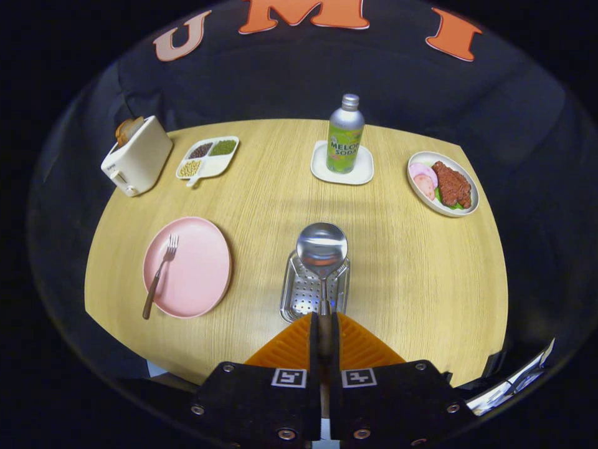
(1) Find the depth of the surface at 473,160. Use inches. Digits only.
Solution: 21.3
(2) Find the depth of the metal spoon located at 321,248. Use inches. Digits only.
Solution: 6.3
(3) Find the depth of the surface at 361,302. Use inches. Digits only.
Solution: 11.4
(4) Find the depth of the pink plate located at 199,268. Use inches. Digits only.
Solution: 13.4
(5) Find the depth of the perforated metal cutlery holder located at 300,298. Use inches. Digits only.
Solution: 11.0
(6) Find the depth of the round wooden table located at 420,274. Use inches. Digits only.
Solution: 11.8
